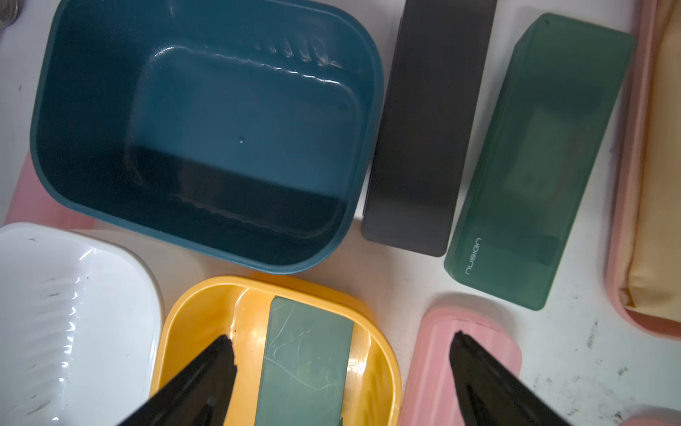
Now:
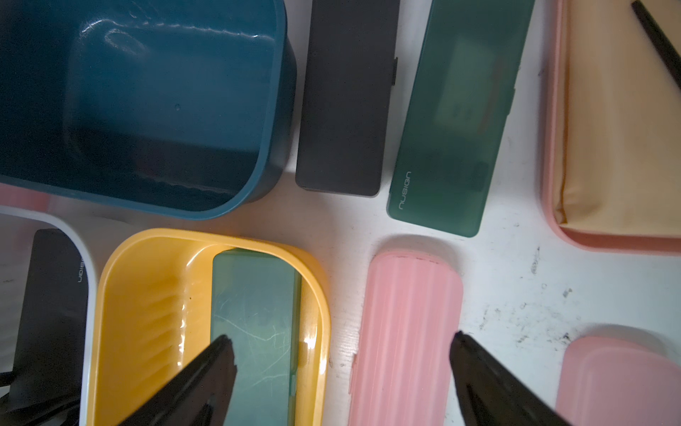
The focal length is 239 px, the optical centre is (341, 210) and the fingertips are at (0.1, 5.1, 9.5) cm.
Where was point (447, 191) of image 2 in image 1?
[515, 262]
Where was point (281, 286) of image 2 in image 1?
[338, 339]
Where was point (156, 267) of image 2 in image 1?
[213, 304]
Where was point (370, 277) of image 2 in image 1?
[422, 333]
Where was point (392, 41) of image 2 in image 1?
[473, 109]
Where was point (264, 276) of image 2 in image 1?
[322, 326]
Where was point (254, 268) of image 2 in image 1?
[314, 317]
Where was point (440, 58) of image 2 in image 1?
[518, 129]
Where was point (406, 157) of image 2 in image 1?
[476, 222]
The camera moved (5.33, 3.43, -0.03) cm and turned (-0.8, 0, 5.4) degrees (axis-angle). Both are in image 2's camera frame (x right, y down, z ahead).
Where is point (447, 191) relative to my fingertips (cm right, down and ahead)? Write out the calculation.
Same point in image 1: (515, 262)
Lens distortion: small
With the camera's turn undone = (515, 262) rotated by (0.8, 0, -5.4) degrees = (519, 242)
Parallax in x = 519 − 447 = 72 px
Pixels from centre = 519 − 341 = 178 px
Depth = (focal length × move right − pixels from centre × move ahead) ÷ parallax = (239 × 5.33 − 178 × (-0.03)) ÷ 72 = (1273.87 − (-5.34)) ÷ 72 = 1279.21 ÷ 72 = 17.8 cm
Right of the camera = (x − centre x) × depth ÷ focal length = (447 − 341) × 17.8 ÷ 239 = 7.9 cm
Down from the camera = (y − centre y) × depth ÷ focal length = (191 − 210) × 17.8 ÷ 239 = -1.4 cm
Offset = (right, down, depth) − fingertips = (7.9, -1.4, 17.8) − (0.1, 5.1, 9.5) = (7.8, -6.5, 8.3) cm
Between the fingers? no
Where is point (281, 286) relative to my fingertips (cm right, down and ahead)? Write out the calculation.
Same point in image 1: (338, 339)
Lens distortion: small
With the camera's turn undone = (338, 339) rotated by (0.8, 0, -5.4) degrees = (350, 334)
Parallax in x = 350 − 281 = 69 px
Pixels from centre = 350 − 341 = 9 px
Depth = (focal length × move right − pixels from centre × move ahead) ÷ parallax = (239 × 5.33 − 9 × (-0.03)) ÷ 69 = (1273.87 − (-0.27)) ÷ 69 = 1274.14 ÷ 69 = 18.5 cm
Right of the camera ≈ -4.6 cm
Down from the camera ≈ 5.4 cm
Offset = (right, down, depth) − fingertips = (-4.6, 5.4, 18.5) − (0.1, 5.1, 9.5) = (-4.7, 0.3, 9.0) cm
Between the fingers? no
